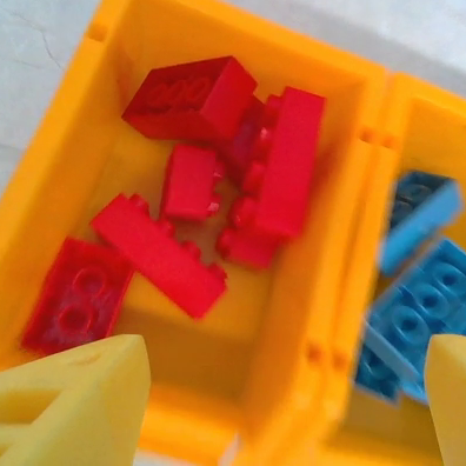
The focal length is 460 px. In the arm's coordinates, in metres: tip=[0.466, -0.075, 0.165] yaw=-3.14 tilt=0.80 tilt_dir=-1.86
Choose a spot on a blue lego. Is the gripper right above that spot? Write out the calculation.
Blue lego: pixel (448, 288)
Where the gripper would land: (202, 341)
Error right in the image ≈ 0.108 m
Error up in the image ≈ 0.023 m
Image right, in the arm's axes = (cos(yaw), sin(yaw)) = (cos(-3.14), sin(-3.14)) = (-1.000, -0.002)
Image up, in the arm's axes = (-sin(yaw), cos(yaw)) = (0.002, -1.000)
Move = error right * image right + error up * image up = 0.108 * (-1.000, -0.002) + 0.023 * (0.002, -1.000) = (-0.108, -0.023) m
Target = tip + move = (0.466, -0.075) + (-0.108, -0.023) = (0.358, -0.098) m
Length of the move = sqrt((-0.108)^2 + (-0.023)^2) = 0.110 m
Lined up (within 0.02 m)? 0.110 >= 0.02, so no
